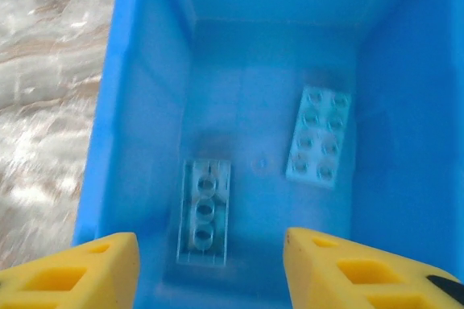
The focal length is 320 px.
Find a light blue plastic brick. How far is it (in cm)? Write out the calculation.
Position in the image: (321, 121)
Opposite edges: (309, 183), (327, 90)
Size in pixels = sqrt((327 - 309)^2 + (183 - 90)^2) = 95 px
True size: about 6.3 cm
Distance from the camera = focal length * true size / size in pixels = 320 * 6.3 / 95 = 21.2 cm
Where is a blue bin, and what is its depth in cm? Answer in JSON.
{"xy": [232, 21], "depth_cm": 24.6}
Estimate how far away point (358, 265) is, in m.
0.070
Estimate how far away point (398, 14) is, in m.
0.172
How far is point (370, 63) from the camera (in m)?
0.205
